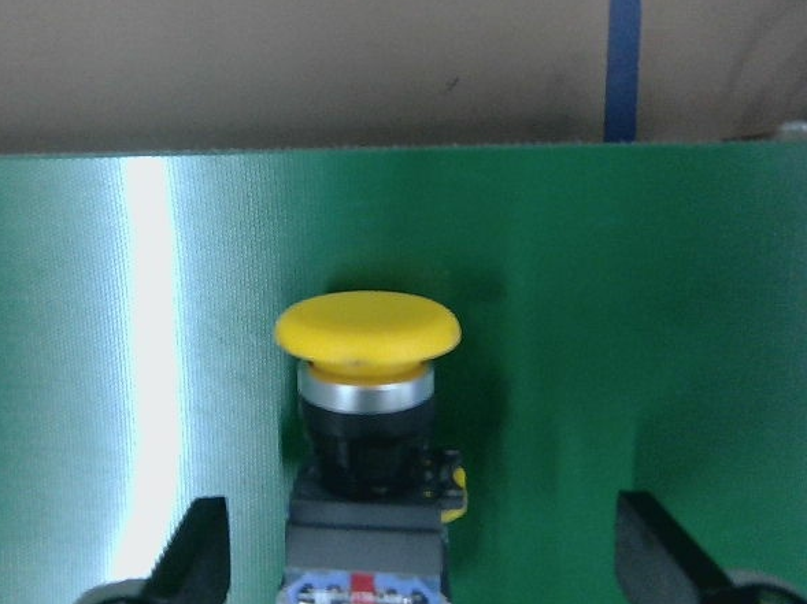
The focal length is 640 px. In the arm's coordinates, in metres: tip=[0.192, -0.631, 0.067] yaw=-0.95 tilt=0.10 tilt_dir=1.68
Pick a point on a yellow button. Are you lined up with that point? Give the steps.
Yellow button: at (376, 337)
Where the gripper would land: (418, 508)
Offset right in the picture ≈ -0.007 m
Offset up in the picture ≈ 0.048 m
Picture right, in the arm's axes = (cos(yaw), sin(yaw)) = (cos(-0.95), sin(-0.95)) = (0.582, -0.813)
Picture up, in the arm's axes = (-sin(yaw), cos(yaw)) = (0.813, 0.582)
Move = offset right × picture right + offset up × picture up = -0.007 × (0.582, -0.813) + 0.048 × (0.813, 0.582) = (0.035, 0.034) m
Target = tip + move = (0.192, -0.631) + (0.035, 0.034) = (0.227, -0.597) m
Distance to move = √(0.035² + 0.034²) = 0.049 m
Lined up (within 0.02 m)? 0.049 ≥ 0.02, so no
